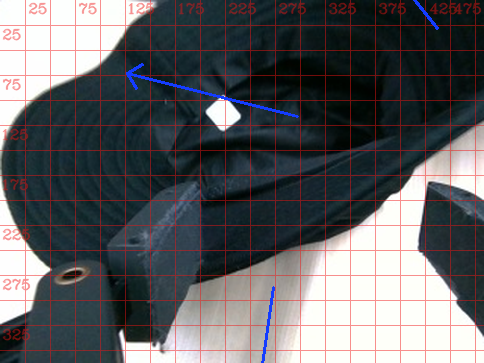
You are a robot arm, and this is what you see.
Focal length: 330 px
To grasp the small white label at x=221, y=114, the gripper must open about 2.3 cm.
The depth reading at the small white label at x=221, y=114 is 28.1 cm.
